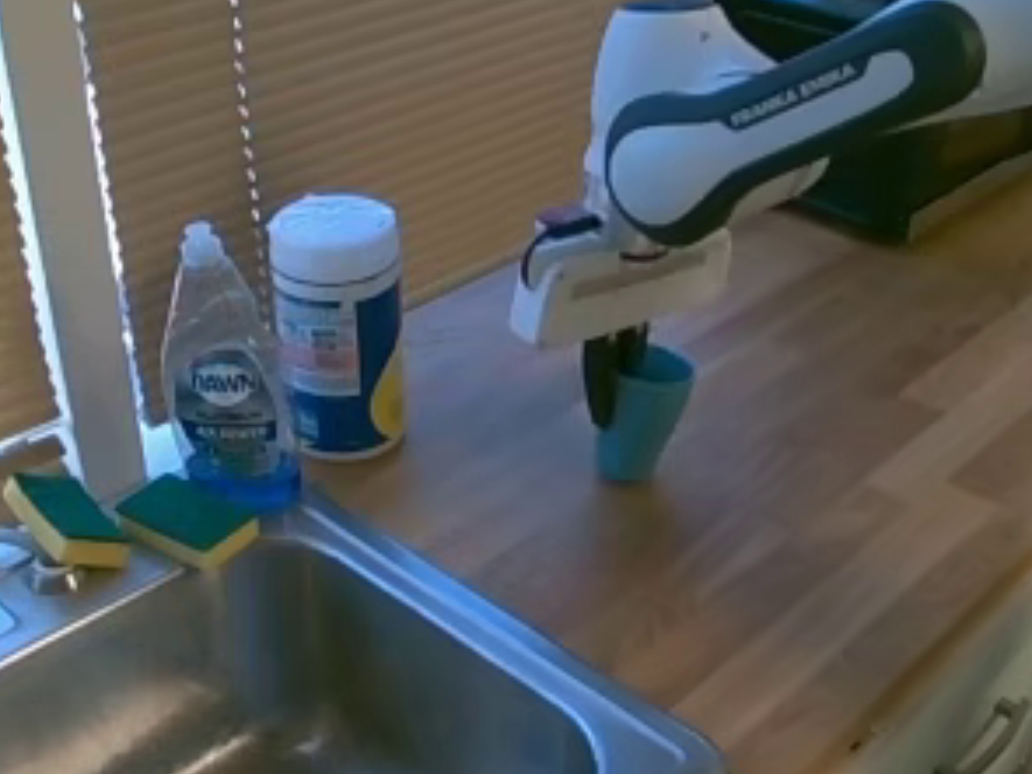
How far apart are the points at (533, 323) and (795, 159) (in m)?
0.27
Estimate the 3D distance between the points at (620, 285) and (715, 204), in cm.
20.1
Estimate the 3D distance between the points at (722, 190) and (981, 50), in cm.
17.0
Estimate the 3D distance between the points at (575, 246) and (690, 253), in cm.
11.8
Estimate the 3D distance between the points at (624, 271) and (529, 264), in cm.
8.6
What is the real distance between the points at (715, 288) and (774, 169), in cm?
29.7
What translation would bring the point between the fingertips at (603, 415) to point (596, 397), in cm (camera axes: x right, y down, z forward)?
-0.8, -1.5, -1.8
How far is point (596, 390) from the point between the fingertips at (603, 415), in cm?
3.1
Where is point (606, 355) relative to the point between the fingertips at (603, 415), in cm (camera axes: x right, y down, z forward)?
-0.3, -4.9, -5.0
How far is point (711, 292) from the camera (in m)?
1.14
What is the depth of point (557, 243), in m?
1.04
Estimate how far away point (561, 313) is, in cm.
105.1
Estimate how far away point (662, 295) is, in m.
1.11
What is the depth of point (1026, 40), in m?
0.77
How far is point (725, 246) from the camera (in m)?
1.12
